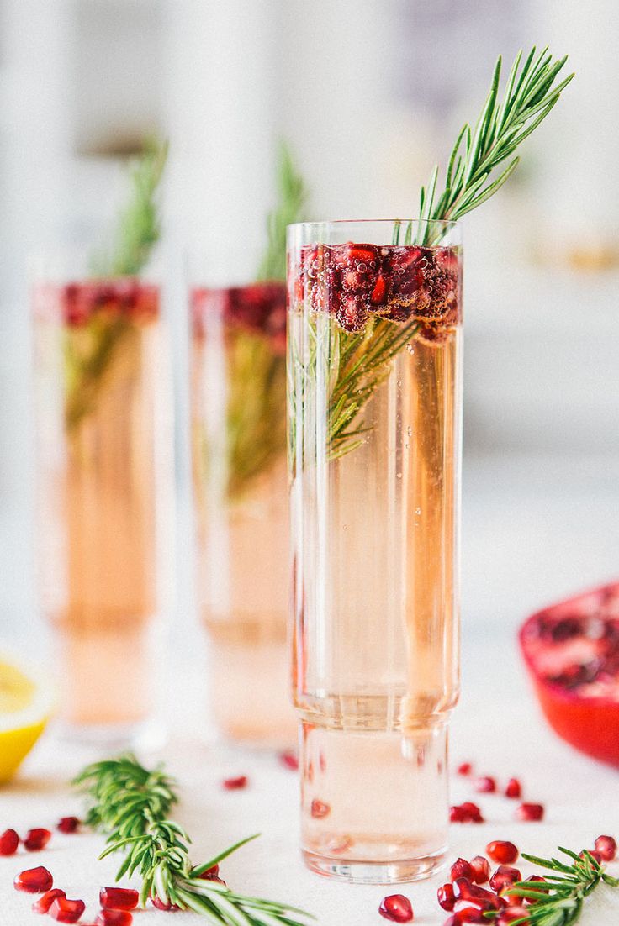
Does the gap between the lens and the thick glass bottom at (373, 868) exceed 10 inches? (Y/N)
Y
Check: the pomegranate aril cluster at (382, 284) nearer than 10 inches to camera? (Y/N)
N
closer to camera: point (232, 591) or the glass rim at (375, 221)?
The glass rim at (375, 221)
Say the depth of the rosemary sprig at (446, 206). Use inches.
Approx. 20.2 inches
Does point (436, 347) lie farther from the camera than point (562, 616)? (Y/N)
N
